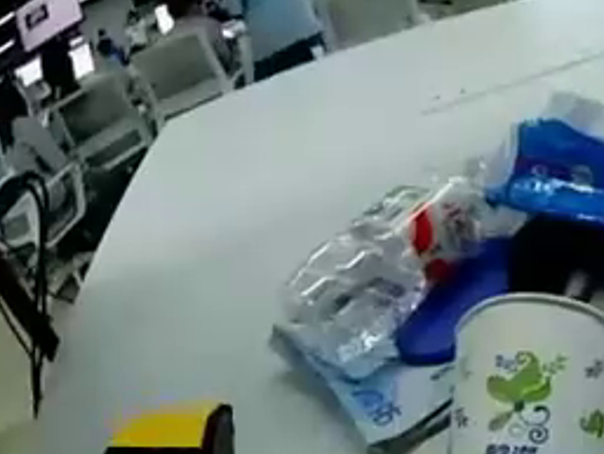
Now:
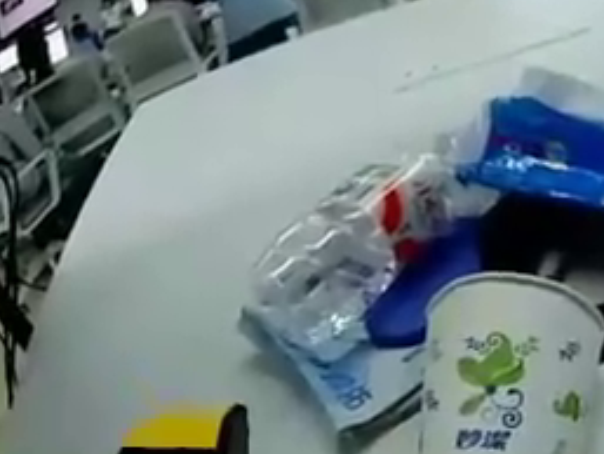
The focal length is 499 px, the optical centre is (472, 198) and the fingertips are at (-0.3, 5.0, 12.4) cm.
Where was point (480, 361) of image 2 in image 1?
[509, 379]
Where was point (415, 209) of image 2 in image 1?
[445, 230]
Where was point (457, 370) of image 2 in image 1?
[486, 388]
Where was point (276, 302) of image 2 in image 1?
[306, 320]
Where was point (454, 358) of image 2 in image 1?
[483, 376]
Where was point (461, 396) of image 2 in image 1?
[490, 413]
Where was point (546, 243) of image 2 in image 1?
[573, 264]
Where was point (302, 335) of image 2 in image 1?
[332, 352]
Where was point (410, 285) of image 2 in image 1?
[439, 305]
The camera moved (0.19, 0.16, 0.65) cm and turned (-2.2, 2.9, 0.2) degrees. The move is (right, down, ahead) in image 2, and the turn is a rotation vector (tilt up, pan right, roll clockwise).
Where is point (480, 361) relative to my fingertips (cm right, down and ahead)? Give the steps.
In image 1: (509, 379)
Lens distortion: small
Corrected for the turn = (509, 379) rotated by (2.2, -2.9, -0.2) degrees = (484, 357)
Shift in x = 484 - 480 = 4 px, too small to triangulate
Depth by eye ≈ 16.3 cm
Right of the camera ≈ 0.3 cm
Down from the camera ≈ 5.5 cm
Offset = (right, down, depth) - fingertips = (0.3, 5.5, 16.3) - (-0.3, 5.0, 12.4) = (0.6, 0.5, 3.9) cm
If I closed now, would that point be between the fingertips? no
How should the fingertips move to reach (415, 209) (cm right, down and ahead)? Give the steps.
In image 1: (445, 230)
Lens distortion: small
Corrected for the turn = (445, 230) rotated by (2.2, -2.9, -0.2) degrees = (420, 211)
Shift in x = 420 - 415 = 5 px, too small to triangulate
Depth by eye ≈ 27.2 cm
Right of the camera = (x - centre x) · depth / focal length = (415 - 472) · 27.2 / 499 = -3.1 cm
Down from the camera = (y - centre y) · depth / focal length = (209 - 198) · 27.2 / 499 = 0.6 cm
Offset = (right, down, depth) - fingertips = (-3.1, 0.6, 27.2) - (-0.3, 5.0, 12.4) = (-2.8, -4.4, 14.8) cm
If I closed now, would that point be between the fingertips? no
